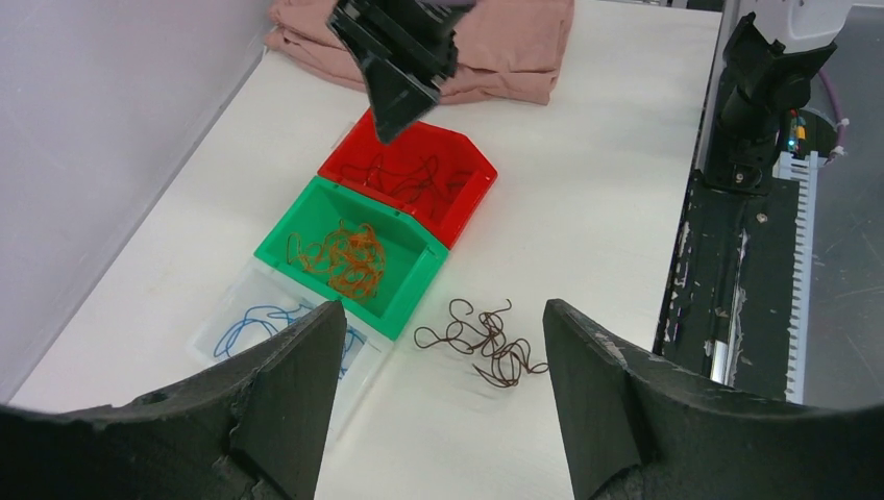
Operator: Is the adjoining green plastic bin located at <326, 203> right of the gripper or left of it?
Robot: left
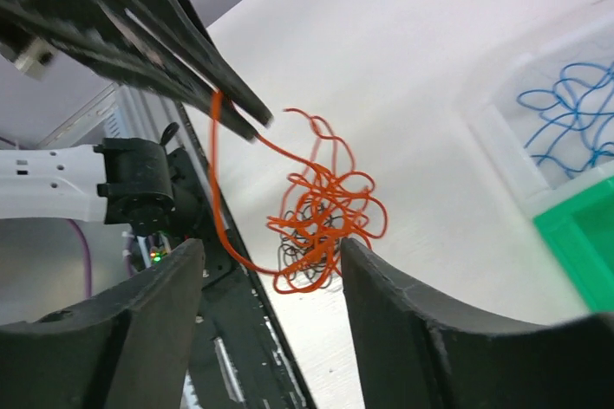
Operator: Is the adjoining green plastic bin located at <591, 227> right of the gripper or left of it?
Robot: right
